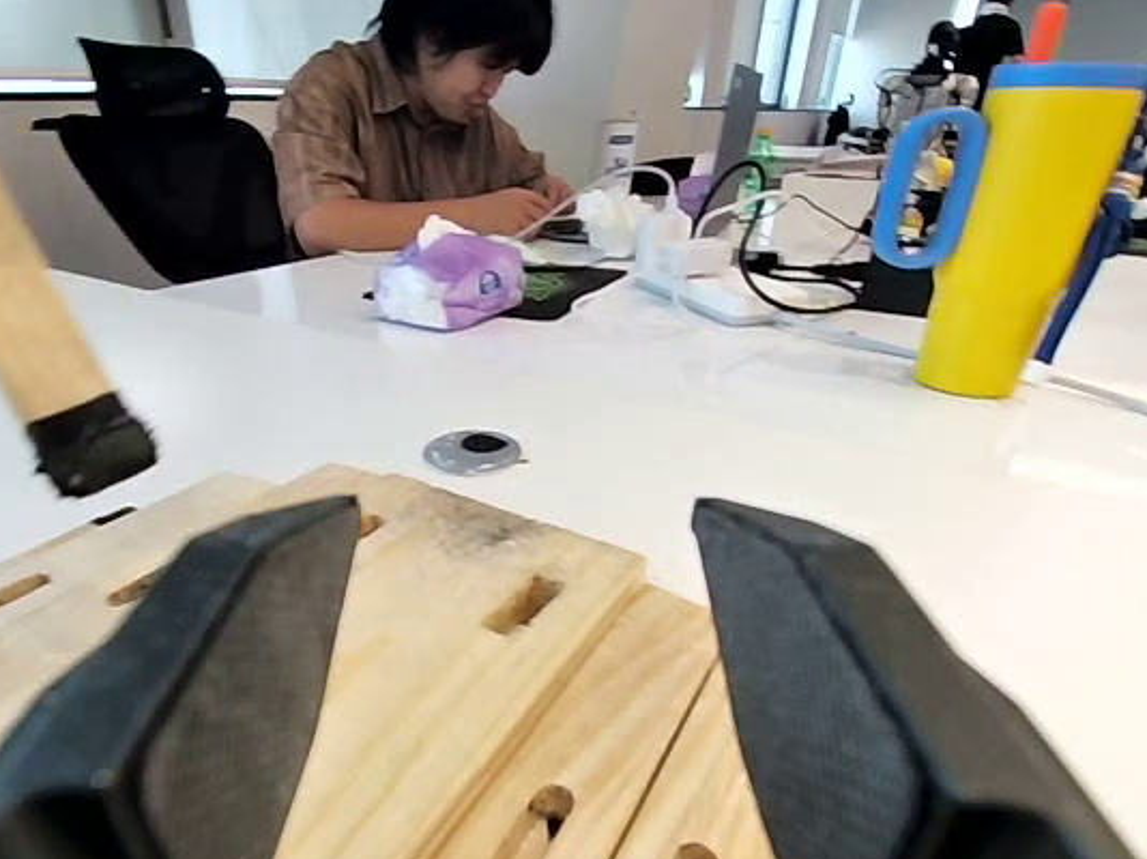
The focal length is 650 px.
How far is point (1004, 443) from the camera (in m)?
0.400
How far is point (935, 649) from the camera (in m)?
0.061
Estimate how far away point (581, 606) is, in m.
0.226
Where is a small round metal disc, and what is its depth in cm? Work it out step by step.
Position in the image: (467, 454)
Edges: (424, 453), (520, 453)
Span in the image = 520 − 424 = 96 px
Actual span ≈ 5.7 cm
Depth = focal length × actual span / span in the image = 650 × 5.7 / 96 = 38.6 cm
